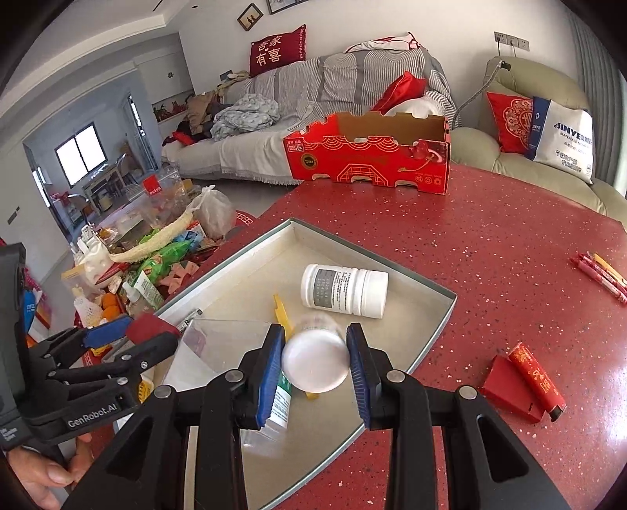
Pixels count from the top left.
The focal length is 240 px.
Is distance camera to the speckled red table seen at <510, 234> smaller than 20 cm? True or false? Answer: False
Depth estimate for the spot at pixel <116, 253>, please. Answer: 48.3 cm
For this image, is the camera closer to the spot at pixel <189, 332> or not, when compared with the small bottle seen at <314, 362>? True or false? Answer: False
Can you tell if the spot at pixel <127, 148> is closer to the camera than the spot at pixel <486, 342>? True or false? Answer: False
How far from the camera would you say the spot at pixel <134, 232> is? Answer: 55.6 cm
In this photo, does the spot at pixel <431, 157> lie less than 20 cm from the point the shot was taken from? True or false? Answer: False
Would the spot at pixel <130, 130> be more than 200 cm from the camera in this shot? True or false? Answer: True
